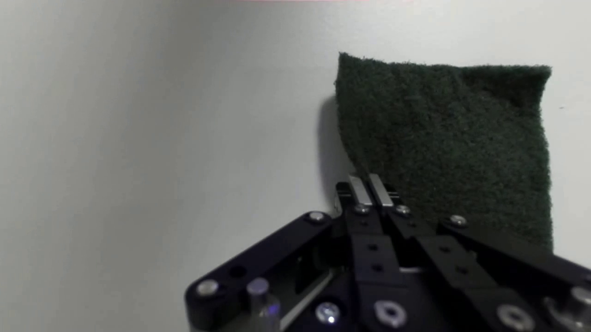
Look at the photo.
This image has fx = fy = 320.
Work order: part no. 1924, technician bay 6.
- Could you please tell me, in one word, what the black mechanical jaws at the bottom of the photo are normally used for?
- Gripping
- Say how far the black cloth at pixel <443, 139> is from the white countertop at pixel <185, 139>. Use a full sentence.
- Measured point to point, the black cloth at pixel <443, 139> and the white countertop at pixel <185, 139> are 142 mm apart.
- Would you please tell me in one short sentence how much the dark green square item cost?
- I can't tell its price from the photo.
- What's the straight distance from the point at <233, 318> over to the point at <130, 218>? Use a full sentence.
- The vector from the point at <233, 318> to the point at <130, 218> has a length of 114 mm.
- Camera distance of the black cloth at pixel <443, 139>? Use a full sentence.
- The black cloth at pixel <443, 139> appears at a camera distance of 174 mm.
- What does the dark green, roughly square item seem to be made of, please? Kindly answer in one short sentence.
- It seems to be made of a fuzzy, fibrous fabric.
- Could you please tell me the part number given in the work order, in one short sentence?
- The part number is 1924.
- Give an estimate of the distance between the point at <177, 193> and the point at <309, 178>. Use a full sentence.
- The distance of the point at <177, 193> from the point at <309, 178> is about 73 mm.
